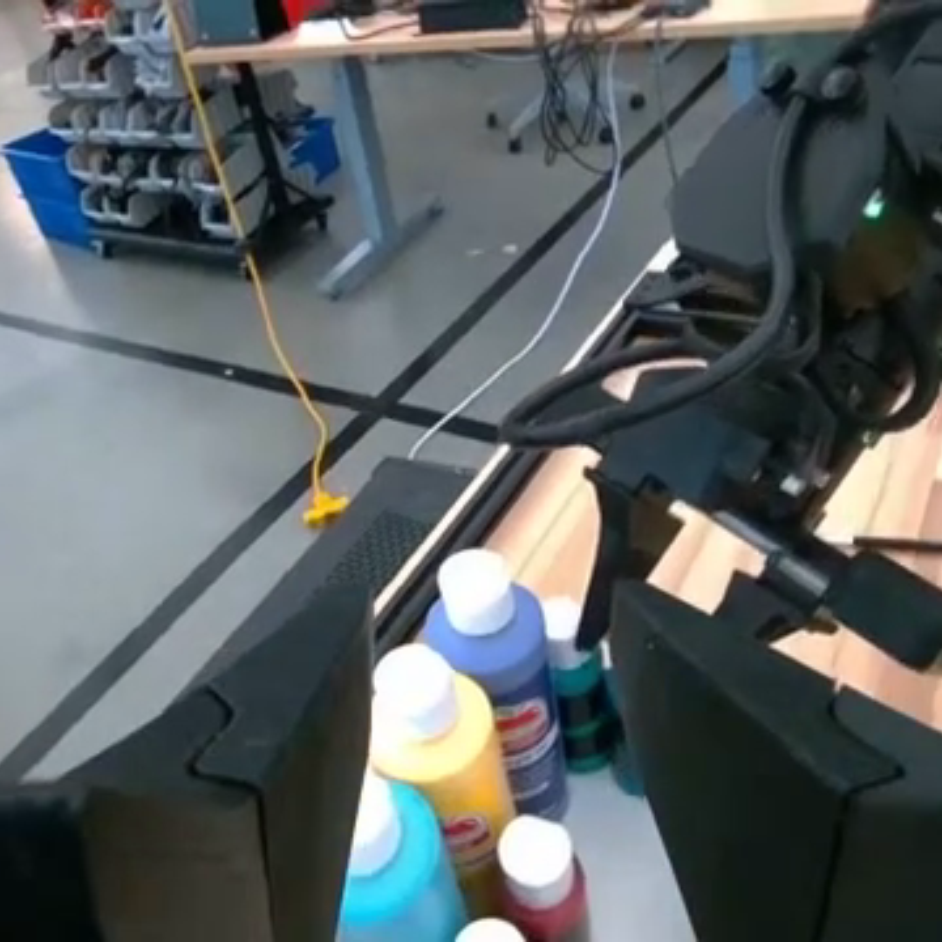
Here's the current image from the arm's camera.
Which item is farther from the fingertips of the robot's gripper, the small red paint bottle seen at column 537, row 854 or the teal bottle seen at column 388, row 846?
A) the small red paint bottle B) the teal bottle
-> A) the small red paint bottle
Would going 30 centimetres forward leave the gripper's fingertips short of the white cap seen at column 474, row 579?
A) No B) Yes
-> A) No
